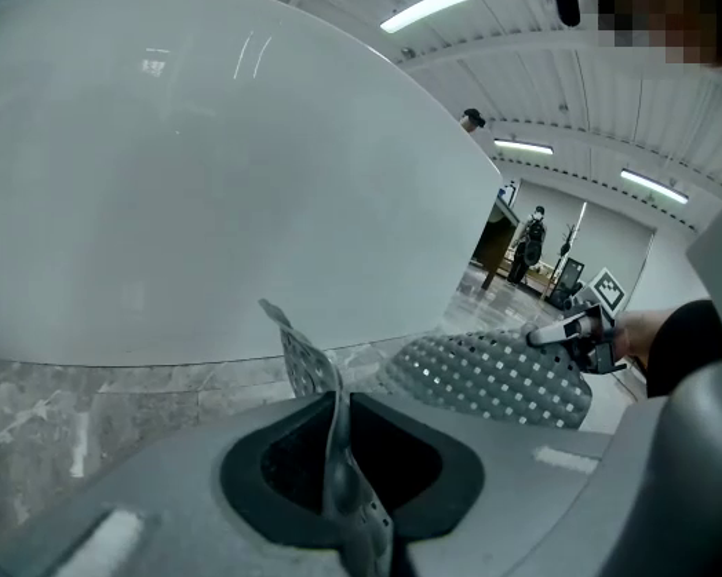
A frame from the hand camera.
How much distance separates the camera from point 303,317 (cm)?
About 38.3 cm
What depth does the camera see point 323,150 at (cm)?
About 25.7 cm
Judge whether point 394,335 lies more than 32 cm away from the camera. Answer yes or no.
Yes
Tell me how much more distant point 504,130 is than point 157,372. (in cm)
About 269.3 cm
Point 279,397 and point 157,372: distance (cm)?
About 21.8 cm
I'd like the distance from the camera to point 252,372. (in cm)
About 33.3 cm
